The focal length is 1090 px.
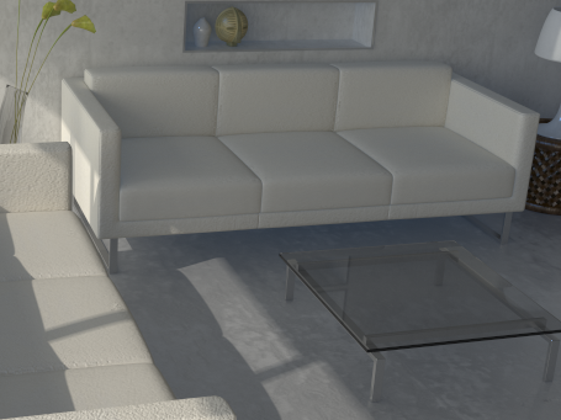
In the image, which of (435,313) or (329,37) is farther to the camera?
(329,37)

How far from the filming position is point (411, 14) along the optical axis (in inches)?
205

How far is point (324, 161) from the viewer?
4.53m

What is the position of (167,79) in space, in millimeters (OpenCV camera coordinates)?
(-484, -558, 4641)

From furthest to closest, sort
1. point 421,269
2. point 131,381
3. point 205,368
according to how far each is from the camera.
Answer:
1. point 421,269
2. point 205,368
3. point 131,381

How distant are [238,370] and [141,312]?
20.6 inches

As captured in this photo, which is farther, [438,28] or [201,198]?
[438,28]

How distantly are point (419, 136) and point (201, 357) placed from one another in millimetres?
1792

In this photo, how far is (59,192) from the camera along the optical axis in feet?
12.5

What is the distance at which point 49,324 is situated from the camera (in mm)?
2972

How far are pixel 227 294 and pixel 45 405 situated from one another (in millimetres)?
1612

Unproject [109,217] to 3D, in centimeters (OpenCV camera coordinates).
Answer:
(-65, 3, 413)

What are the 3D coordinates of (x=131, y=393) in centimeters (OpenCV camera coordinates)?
(-37, 45, 267)

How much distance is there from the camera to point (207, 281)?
4.24m

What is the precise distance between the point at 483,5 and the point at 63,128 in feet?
6.94

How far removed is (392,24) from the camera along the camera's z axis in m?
5.20

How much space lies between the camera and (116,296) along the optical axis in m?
3.20

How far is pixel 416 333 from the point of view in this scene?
3540 mm

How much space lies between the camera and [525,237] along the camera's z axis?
16.3ft

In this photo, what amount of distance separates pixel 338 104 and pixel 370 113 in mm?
169

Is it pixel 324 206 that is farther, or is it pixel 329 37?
pixel 329 37

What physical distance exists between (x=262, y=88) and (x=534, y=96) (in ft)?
5.20

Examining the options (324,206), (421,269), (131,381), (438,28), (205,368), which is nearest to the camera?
(131,381)
